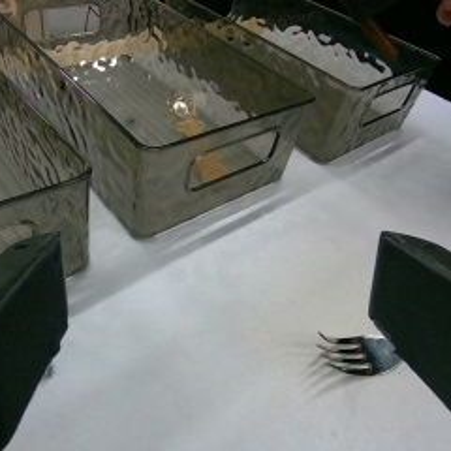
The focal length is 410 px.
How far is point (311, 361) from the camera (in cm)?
23.1
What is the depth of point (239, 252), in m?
0.284
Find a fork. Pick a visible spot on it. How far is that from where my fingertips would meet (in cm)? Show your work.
Where the fingertips would meet: at (222, 253), depth ≈ 11.4 cm
Fork: at (361, 356), depth ≈ 23.6 cm
Forward = object depth − fingertip depth = 23.6 − 11.4 = 12.2 cm
Right of the fingertips ≈ 9.1 cm
Down from the fingertips ≈ 6.8 cm
Total distance = √(forward² + right² + down²) = √(12.2² + 9.1² + 6.8²) = 16.7 cm
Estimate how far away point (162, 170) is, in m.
0.241
